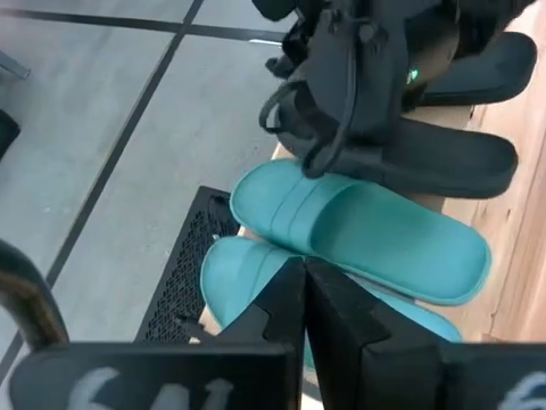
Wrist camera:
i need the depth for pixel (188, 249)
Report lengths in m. 0.936m.
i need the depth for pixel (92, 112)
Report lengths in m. 2.169m.
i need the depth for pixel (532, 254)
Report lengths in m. 0.450m.
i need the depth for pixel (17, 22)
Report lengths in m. 2.828m.
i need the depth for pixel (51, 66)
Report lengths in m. 2.476m.
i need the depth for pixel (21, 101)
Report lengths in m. 2.445m.
